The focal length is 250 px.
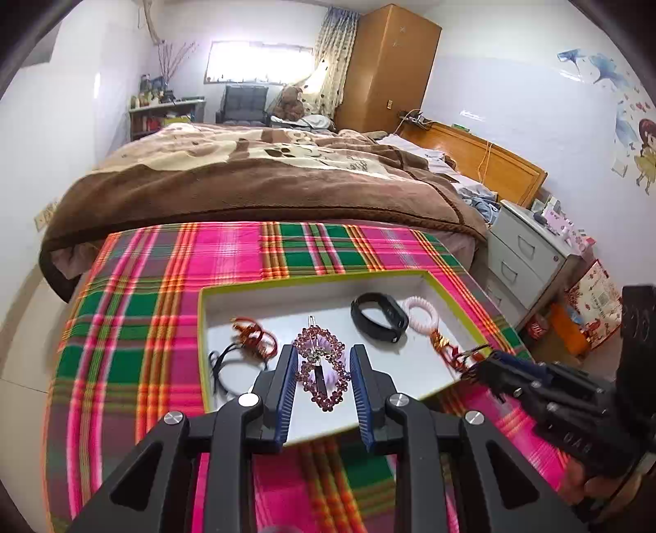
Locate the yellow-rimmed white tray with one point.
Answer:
[207, 328]

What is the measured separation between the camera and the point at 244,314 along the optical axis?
24.3 centimetres

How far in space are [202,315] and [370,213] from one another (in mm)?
643

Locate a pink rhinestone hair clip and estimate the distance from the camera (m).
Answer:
(322, 371), 0.125 m

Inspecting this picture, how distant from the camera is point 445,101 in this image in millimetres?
1544

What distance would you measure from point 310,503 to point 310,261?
28.0cm

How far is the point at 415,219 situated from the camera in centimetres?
79.7

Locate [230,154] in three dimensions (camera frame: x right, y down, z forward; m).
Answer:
(-0.356, -0.497, 0.805)

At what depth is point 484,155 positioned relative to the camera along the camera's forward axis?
124.9 cm

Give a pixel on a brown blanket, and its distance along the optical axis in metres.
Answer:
[246,185], 0.651 metres

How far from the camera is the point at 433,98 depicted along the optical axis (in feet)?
5.411

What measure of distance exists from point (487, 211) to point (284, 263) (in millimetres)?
1156

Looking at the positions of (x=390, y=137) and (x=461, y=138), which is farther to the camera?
(x=390, y=137)

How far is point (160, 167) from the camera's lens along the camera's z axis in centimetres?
59.5

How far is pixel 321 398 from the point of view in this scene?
117 mm

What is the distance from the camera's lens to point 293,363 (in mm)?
109

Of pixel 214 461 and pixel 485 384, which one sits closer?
pixel 214 461

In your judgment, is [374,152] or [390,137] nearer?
[374,152]

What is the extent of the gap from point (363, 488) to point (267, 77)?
313.5cm

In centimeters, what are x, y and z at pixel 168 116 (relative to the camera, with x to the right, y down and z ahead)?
(-153.0, -166.4, 167.4)
